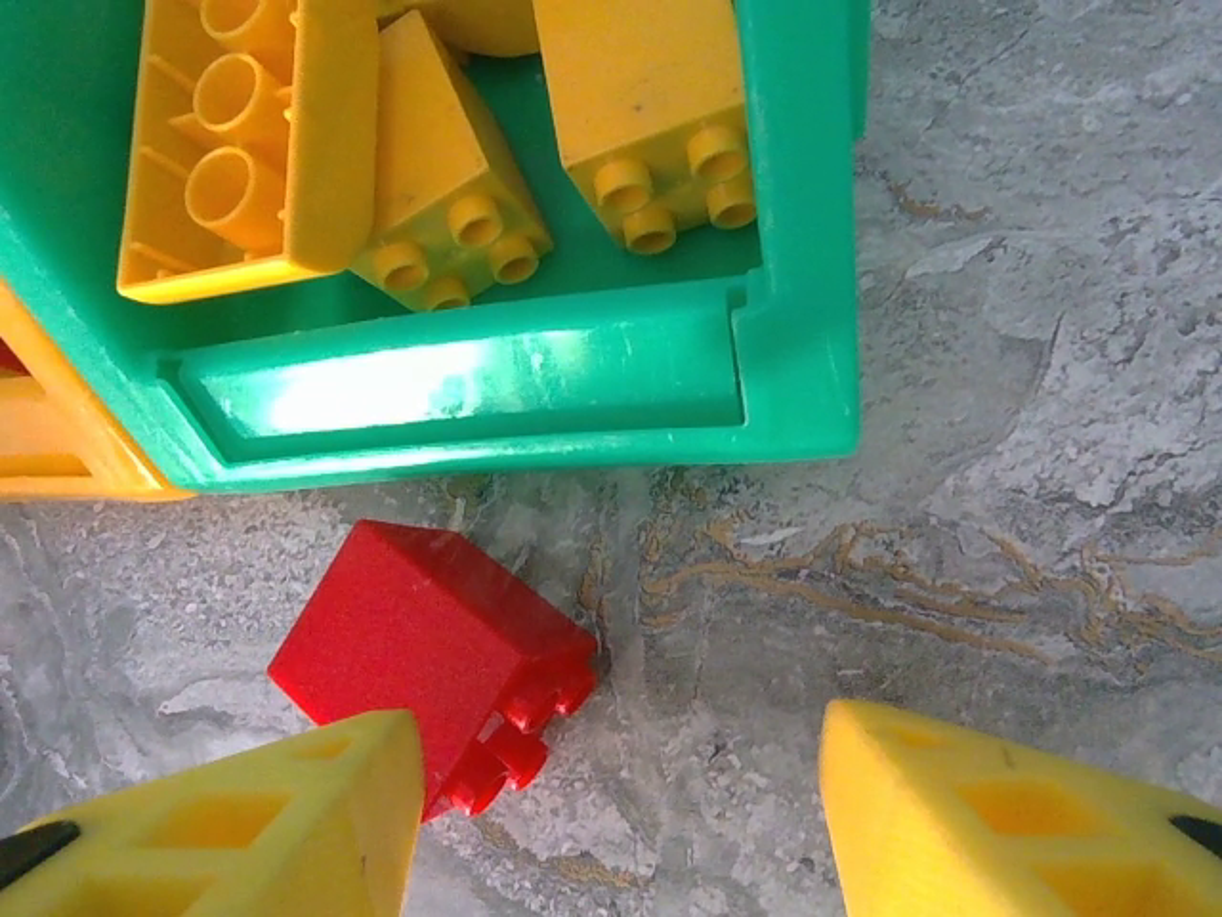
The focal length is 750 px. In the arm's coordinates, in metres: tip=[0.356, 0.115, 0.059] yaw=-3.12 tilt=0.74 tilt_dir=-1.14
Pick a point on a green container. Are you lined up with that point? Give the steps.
Green container: at (707, 352)
Where the gripper would land, going straight down: (702, 707)
Gap right in the image: about 0.013 m
Gap up in the image: about 0.049 m
Image right, in the arm's axes = (cos(yaw), sin(yaw)) = (cos(-3.12), sin(-3.12)) = (-1.000, -0.022)
Image up, in the arm's axes = (-sin(yaw), cos(yaw)) = (0.022, -1.000)
Move = gap right * image right + gap up * image up = 0.013 * (-1.000, -0.022) + 0.049 * (0.022, -1.000) = (-0.012, -0.049) m
New position = tip + move = (0.356, 0.115) + (-0.012, -0.049) = (0.344, 0.066) m
Length of the move = sqrt((-0.012)^2 + (-0.049)^2) = 0.050 m
Lined up (within 0.02 m)? 0.050 >= 0.02, so no
